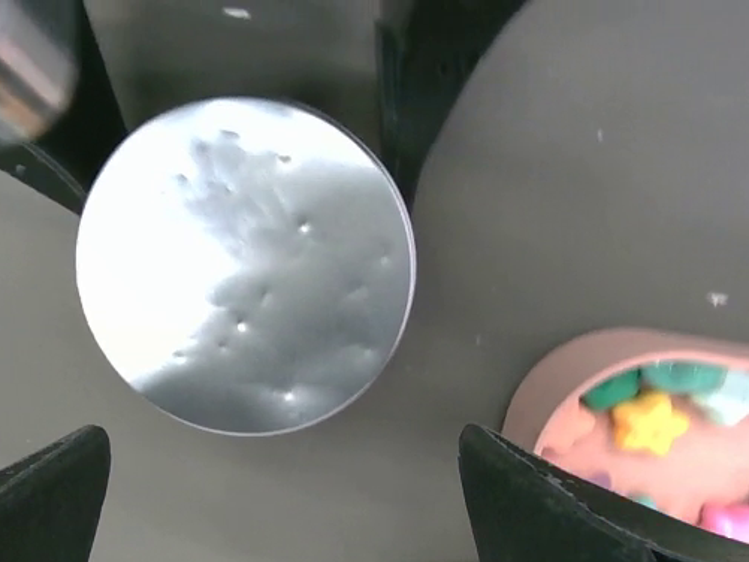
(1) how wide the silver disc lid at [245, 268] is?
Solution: 8.2 centimeters
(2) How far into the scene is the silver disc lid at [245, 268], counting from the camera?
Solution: 13.9 centimeters
